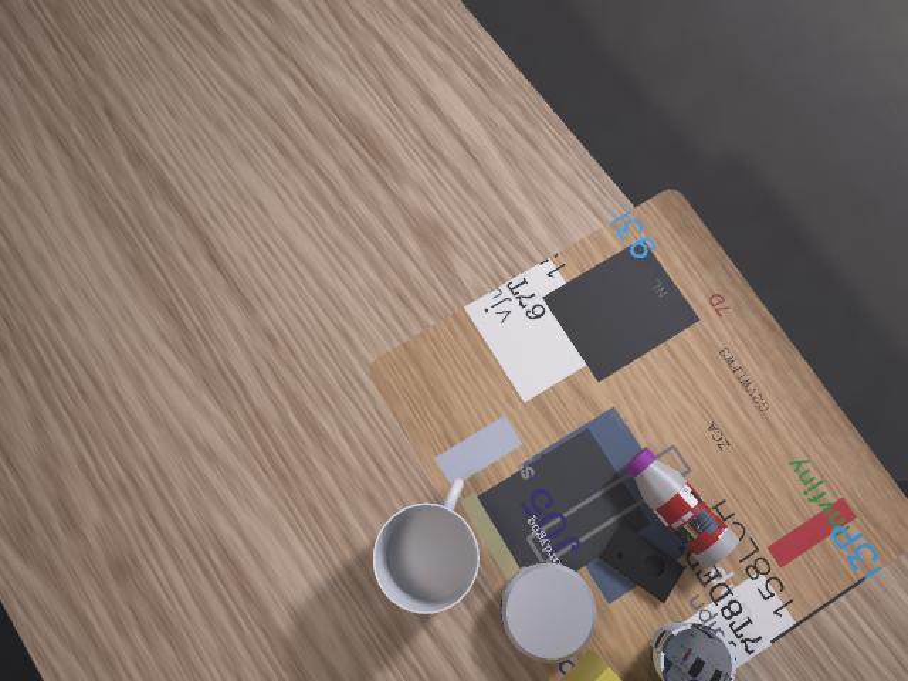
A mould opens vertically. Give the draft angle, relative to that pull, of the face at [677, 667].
Around 90°

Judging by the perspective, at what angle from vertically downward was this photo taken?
Around 14°

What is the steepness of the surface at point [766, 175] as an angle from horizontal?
Around 90°

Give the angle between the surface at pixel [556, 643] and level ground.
Around 0°

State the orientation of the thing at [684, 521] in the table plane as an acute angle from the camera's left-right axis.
Around 50°

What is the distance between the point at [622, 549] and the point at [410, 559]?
Around 20.0 centimeters

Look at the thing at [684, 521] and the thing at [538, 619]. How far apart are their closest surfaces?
Around 9.2 centimeters

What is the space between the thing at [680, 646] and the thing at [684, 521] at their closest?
Around 4.9 centimeters

